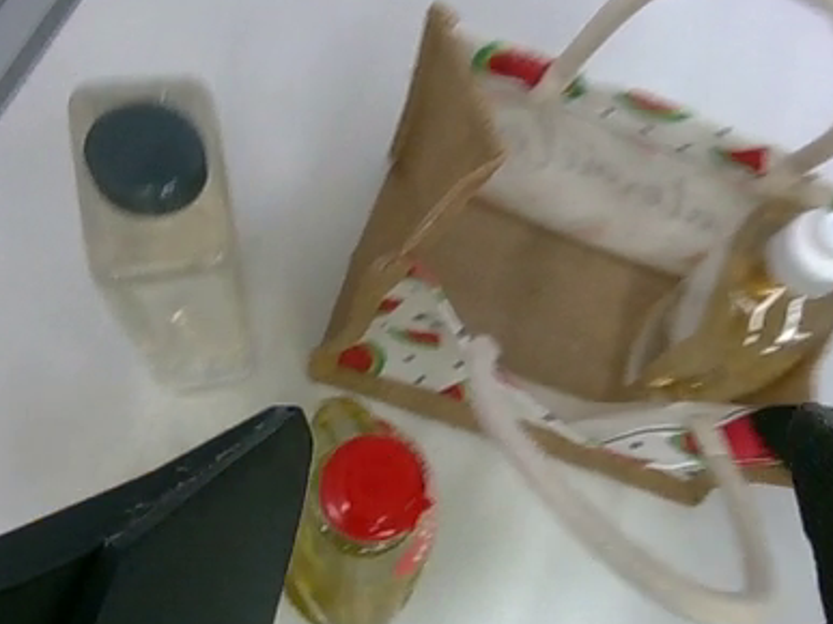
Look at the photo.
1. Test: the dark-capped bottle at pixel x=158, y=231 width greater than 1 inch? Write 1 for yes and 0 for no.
1
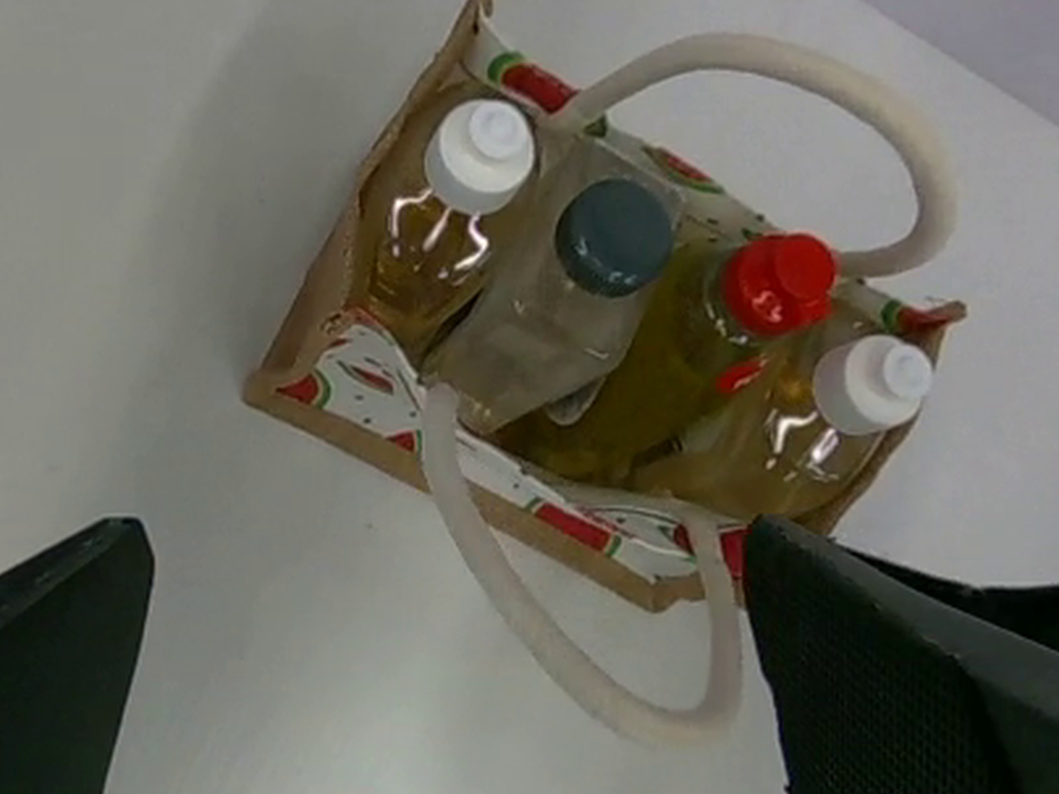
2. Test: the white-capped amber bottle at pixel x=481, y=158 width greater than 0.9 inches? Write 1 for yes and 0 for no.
1
